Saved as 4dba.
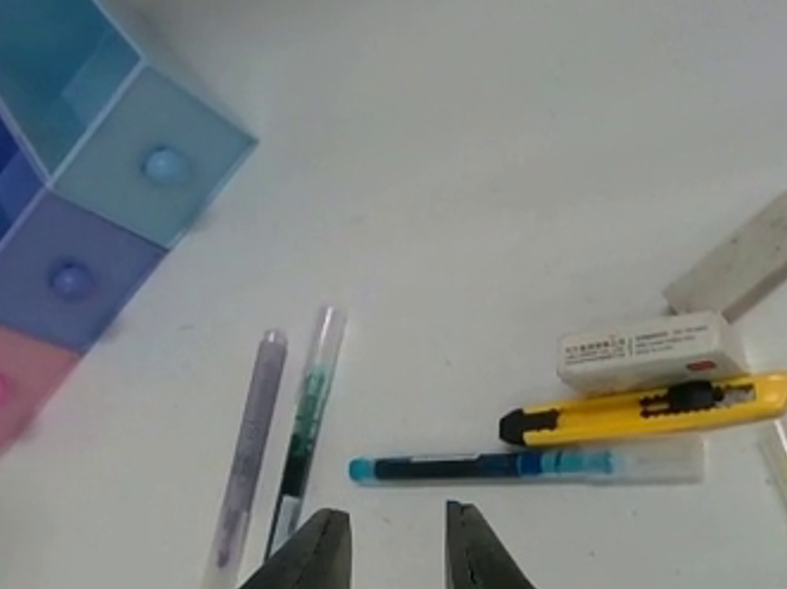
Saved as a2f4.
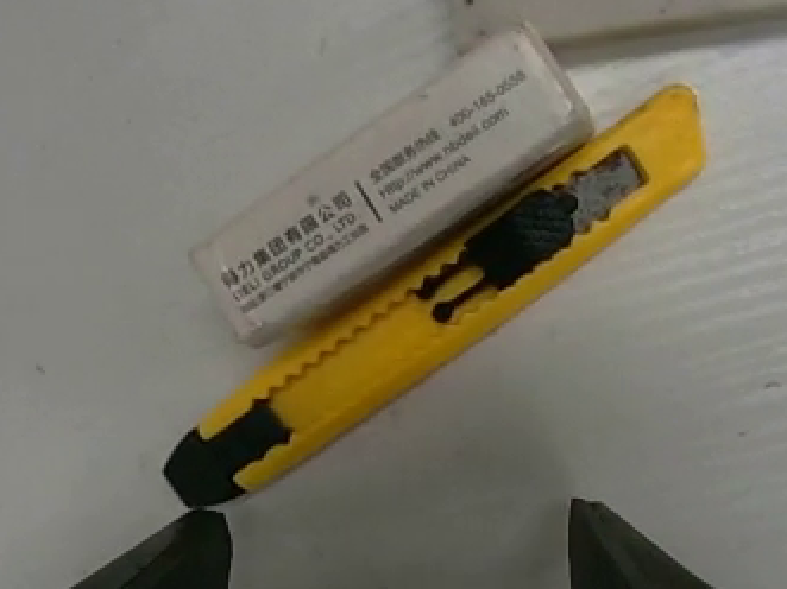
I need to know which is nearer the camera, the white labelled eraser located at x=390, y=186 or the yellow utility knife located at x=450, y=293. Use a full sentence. Between the yellow utility knife located at x=450, y=293 and the white labelled eraser located at x=390, y=186, the nearer to the camera turns out to be the white labelled eraser.
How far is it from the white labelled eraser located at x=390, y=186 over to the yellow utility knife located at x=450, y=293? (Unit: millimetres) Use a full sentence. The Euclidean distance from the white labelled eraser located at x=390, y=186 to the yellow utility knife located at x=450, y=293 measures 30 mm.
